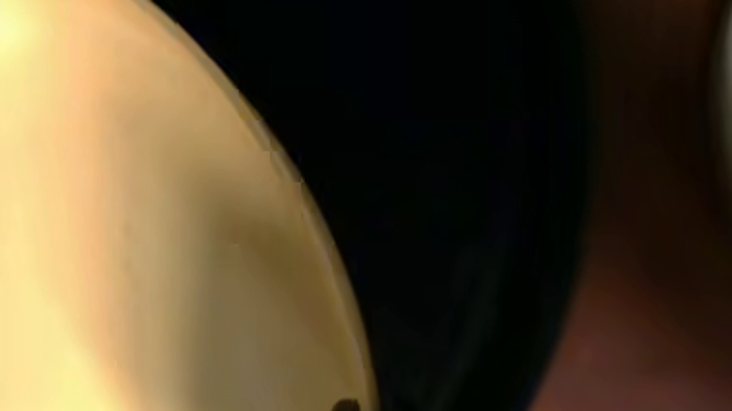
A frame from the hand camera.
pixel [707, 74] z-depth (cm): 23.5
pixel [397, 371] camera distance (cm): 20.4
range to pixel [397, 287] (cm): 20.6
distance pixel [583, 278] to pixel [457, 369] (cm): 5.5
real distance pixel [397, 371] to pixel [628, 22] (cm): 15.0
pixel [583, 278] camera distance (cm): 21.9
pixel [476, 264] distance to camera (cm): 21.1
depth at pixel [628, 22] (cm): 23.0
